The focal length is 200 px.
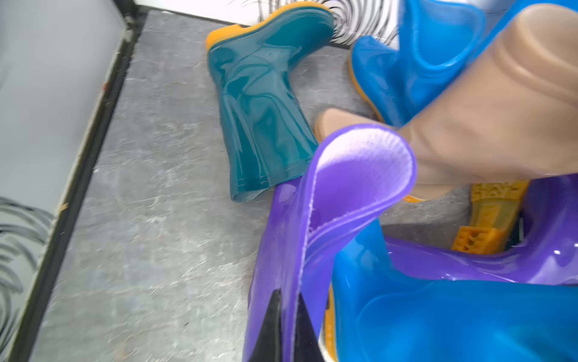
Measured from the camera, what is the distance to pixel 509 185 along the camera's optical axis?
336 millimetres

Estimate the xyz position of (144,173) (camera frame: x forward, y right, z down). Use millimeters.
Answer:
(325, -230, -15)

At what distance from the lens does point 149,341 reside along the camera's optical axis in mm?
270

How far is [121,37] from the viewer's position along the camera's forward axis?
16.89 inches

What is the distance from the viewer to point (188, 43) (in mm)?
399

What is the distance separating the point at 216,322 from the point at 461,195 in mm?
481

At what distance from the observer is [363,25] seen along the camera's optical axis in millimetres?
448

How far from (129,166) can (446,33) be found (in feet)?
1.389

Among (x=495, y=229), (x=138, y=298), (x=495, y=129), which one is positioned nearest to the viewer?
(x=495, y=129)

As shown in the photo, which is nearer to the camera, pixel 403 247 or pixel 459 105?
pixel 459 105

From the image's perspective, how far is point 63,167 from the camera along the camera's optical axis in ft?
1.099

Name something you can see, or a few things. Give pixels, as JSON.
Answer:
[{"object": "purple boot", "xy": [343, 175]}]

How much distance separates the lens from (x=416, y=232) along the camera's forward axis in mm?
361

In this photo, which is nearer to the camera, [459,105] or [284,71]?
[459,105]

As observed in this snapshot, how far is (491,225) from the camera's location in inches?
13.04

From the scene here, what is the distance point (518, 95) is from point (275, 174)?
9.59 inches

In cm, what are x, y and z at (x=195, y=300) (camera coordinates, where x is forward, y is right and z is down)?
(29.0, -13.2, 15.7)

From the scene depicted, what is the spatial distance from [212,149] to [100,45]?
11.70 inches
